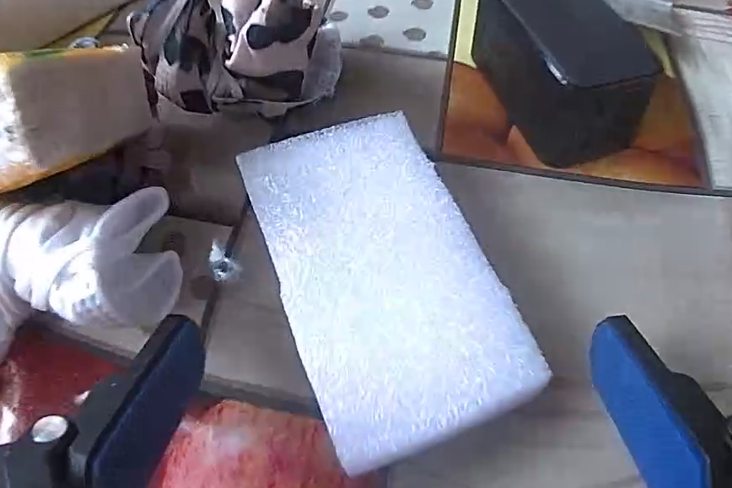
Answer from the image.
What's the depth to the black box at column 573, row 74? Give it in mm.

141 mm

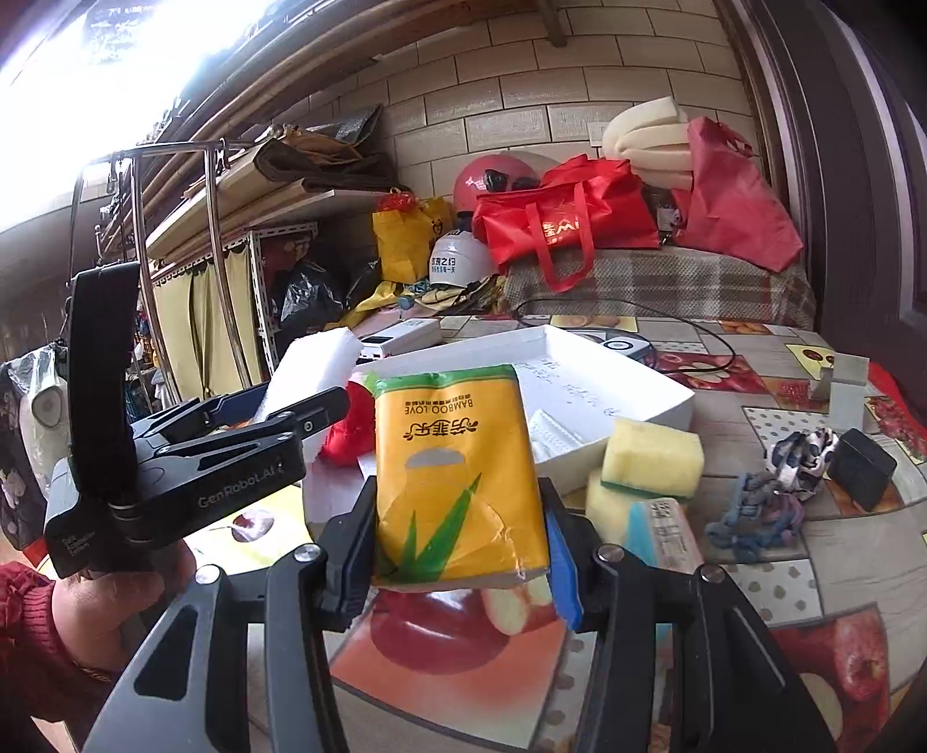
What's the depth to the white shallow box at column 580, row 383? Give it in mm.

373 mm

